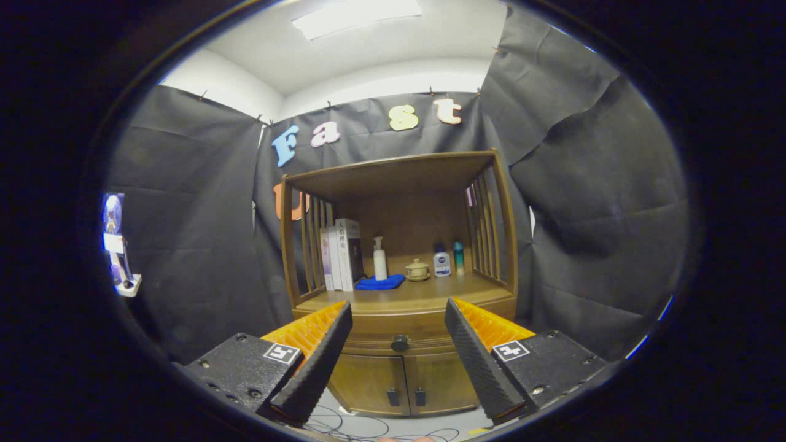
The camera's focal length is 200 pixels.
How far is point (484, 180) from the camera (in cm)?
52.0
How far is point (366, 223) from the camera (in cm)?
77.7
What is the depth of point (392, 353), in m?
0.367
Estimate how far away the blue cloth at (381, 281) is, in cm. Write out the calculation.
True size ~ 15.5 cm
Edges: (356, 283), (402, 281)
Apparent size = sqrt((402 - 356)**2 + (283 - 281)**2) = 46 px
Distance = focal length * true size / apparent size = 200 * 15.5 / 46 = 67.4 cm
